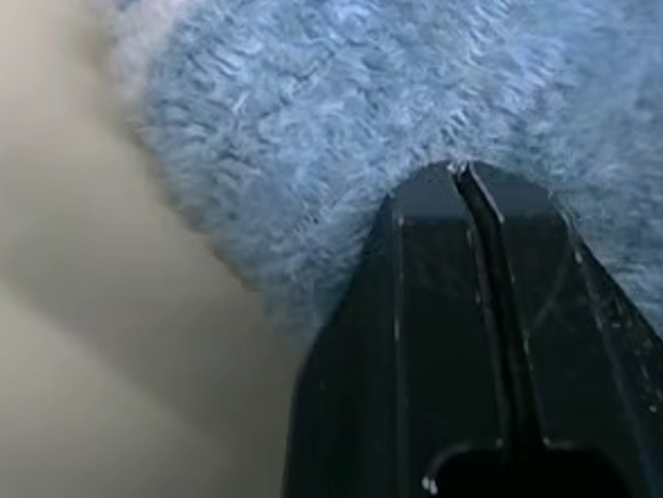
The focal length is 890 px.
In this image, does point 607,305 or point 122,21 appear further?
point 122,21

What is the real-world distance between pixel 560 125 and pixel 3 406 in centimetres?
7.2

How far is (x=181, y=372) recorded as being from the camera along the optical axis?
104 millimetres

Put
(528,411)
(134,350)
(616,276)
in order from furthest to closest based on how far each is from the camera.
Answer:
(134,350), (616,276), (528,411)

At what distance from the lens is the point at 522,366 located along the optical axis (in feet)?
0.212

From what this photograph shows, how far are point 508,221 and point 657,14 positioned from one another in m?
0.039

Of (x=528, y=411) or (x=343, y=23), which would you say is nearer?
(x=528, y=411)

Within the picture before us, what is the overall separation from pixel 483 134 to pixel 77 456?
5.8 centimetres

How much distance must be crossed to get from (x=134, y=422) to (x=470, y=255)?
49 mm

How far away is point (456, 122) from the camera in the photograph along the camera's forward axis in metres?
0.097

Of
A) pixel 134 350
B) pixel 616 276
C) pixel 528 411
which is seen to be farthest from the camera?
pixel 134 350

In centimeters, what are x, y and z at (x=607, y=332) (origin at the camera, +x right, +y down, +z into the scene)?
(2.1, 0.6, 6.8)

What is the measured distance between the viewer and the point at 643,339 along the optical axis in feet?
0.229

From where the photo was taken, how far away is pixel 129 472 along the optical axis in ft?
0.333

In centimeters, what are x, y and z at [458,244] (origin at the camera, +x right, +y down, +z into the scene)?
(1.1, 0.0, 7.6)

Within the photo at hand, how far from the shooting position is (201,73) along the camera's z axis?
0.333ft

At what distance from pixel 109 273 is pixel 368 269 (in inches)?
1.72

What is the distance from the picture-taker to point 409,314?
6.9 centimetres

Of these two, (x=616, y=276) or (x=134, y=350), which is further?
(x=134, y=350)

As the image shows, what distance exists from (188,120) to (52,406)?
0.037 meters

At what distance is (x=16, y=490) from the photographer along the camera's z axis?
102 mm

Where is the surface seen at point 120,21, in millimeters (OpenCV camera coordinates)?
(-27, -29, 112)

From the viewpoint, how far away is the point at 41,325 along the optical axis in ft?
0.367
